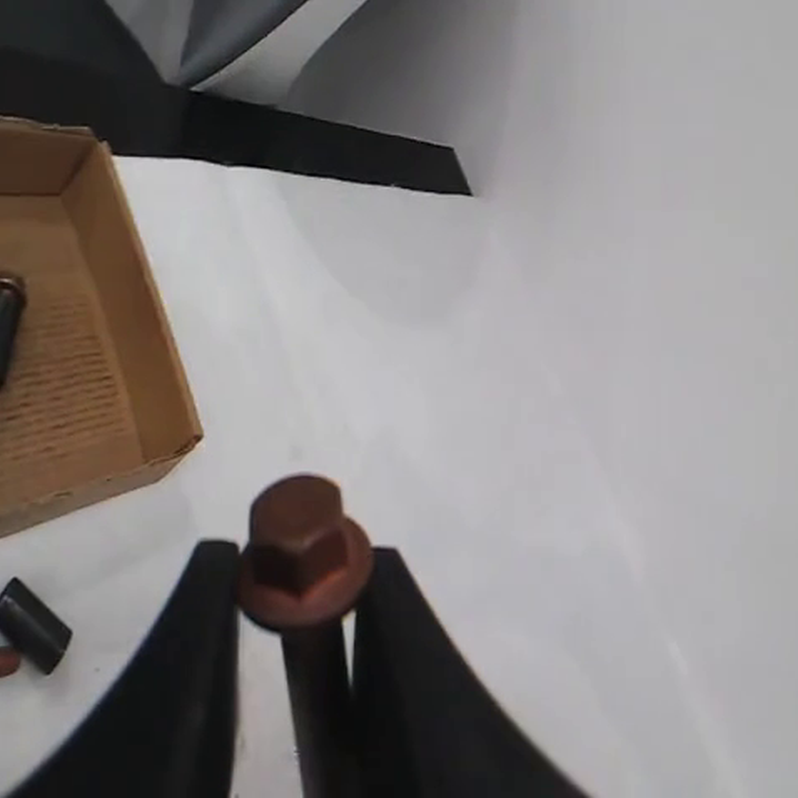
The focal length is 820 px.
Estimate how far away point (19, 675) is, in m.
0.313
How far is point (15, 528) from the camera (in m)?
0.330
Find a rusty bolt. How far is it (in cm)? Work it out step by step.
Pixel: (308, 556)
Edges: (302, 627), (312, 477)
Span in pixels = √((312 − 302)² + (627 − 477)²) = 150 px
Actual span ≈ 1.9 cm
Distance from the camera = focal length × actual span / span in pixels = 820 × 1.9 / 150 = 10.4 cm
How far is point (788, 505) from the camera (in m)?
0.566
